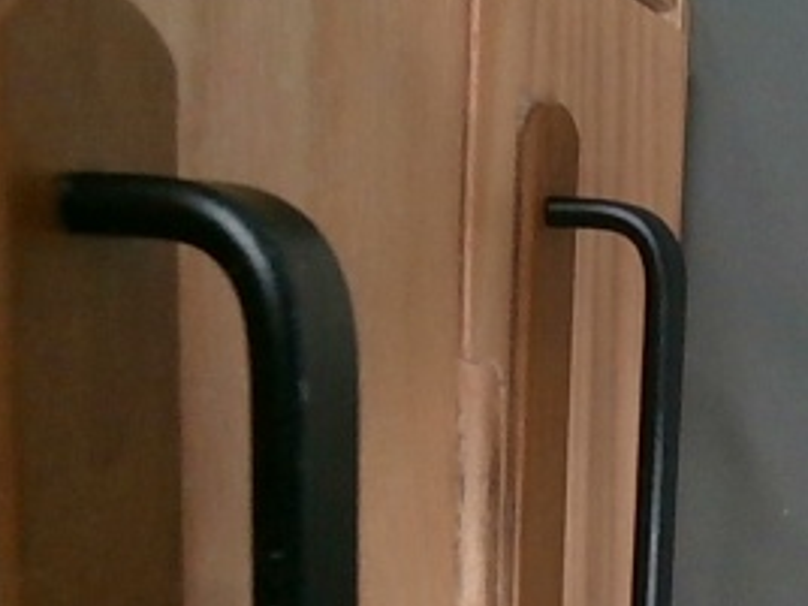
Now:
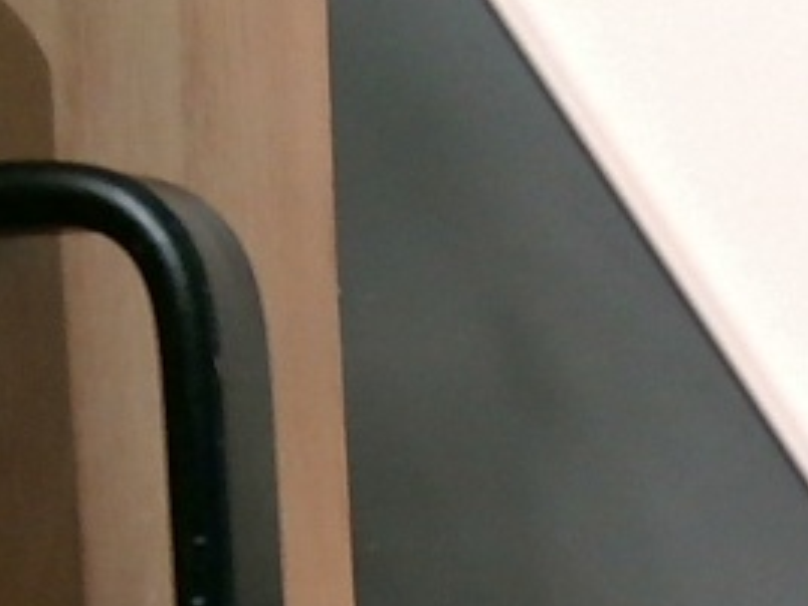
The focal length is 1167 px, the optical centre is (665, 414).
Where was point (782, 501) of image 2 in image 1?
out of view
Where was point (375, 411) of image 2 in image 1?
[805, 373]
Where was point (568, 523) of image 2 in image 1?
out of view
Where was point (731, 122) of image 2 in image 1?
out of view
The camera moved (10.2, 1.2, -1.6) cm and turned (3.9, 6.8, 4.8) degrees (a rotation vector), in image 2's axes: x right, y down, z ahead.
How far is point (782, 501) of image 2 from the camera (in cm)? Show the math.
Match in image 1: out of view, so can't triangulate
Estimated depth ≈ 39.1 cm
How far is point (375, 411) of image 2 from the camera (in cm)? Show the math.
Match in image 1: (805, 373)
Lens distortion: small
Without the rotation = (805, 373) rotated by (-3.9, -6.8, -4.8) degrees = (665, 447)
Parallax in x = 665 - 375 = 290 px
Pixels from centre = 665 - 665 = 0 px
Depth = (focal length * move right - pixels from centre * move ahead) / parallax = (1167 * 10.2 - 0 * (-1.6)) / 290 = (11903.4 - 0) / 290 = 11903.4 / 290 = 41.0 cm
